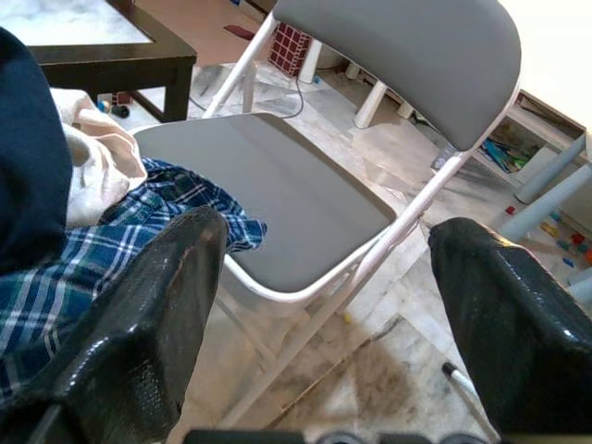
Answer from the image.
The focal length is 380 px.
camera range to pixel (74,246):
0.152m
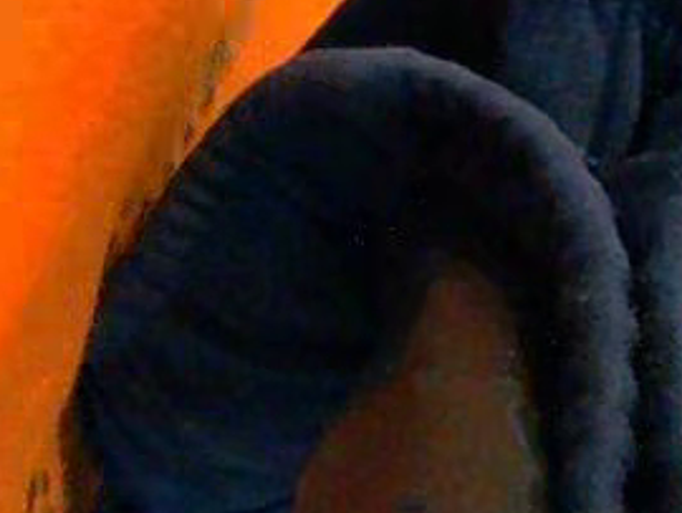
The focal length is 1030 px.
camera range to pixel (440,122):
0.078m
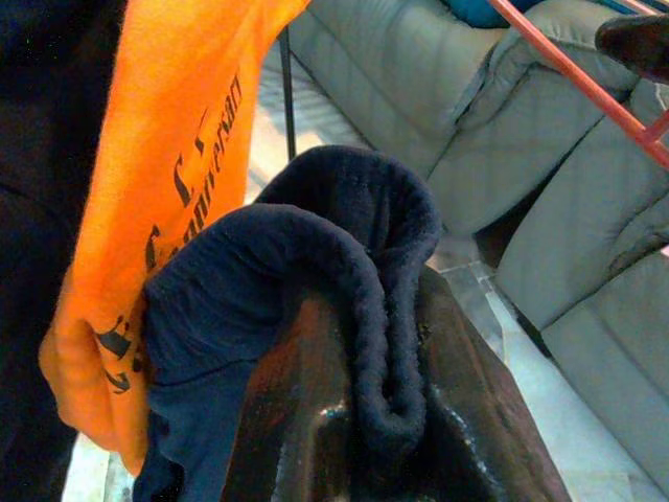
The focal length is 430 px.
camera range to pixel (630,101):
0.642m
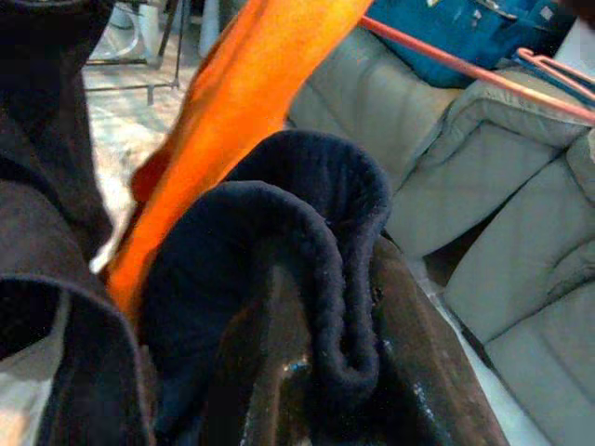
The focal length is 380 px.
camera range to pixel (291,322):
0.060m
